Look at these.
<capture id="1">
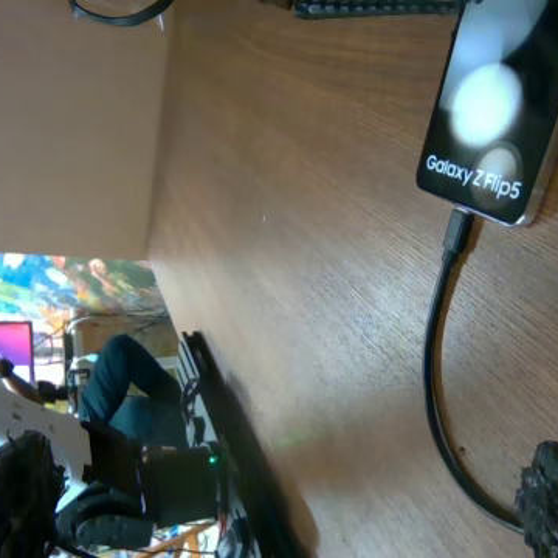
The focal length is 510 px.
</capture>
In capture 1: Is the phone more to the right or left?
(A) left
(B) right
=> (B)
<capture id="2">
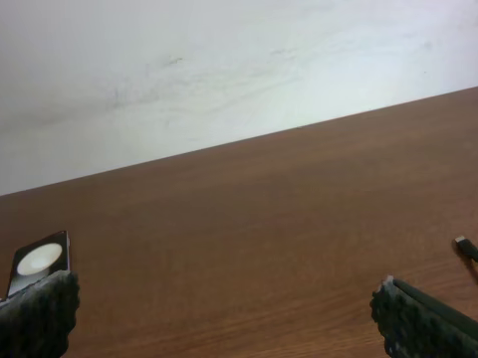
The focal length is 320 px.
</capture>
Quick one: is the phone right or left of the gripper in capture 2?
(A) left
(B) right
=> (A)
